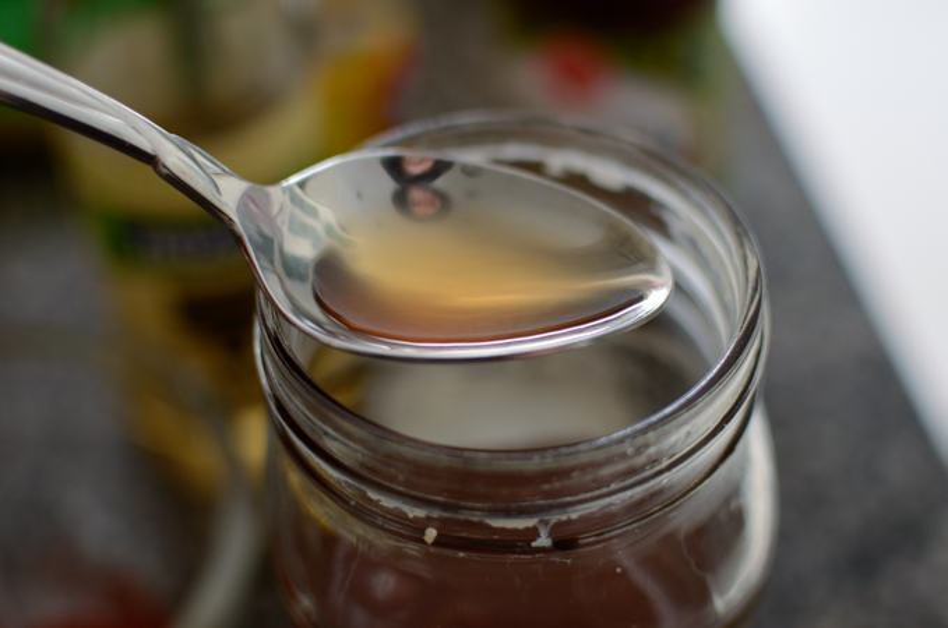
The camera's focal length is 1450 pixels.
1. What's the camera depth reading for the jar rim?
0.190 m.
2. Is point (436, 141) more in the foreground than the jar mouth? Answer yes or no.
No.
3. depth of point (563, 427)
0.260 m.
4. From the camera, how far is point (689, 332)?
0.245 m.
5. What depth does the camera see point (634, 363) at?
0.254 m.
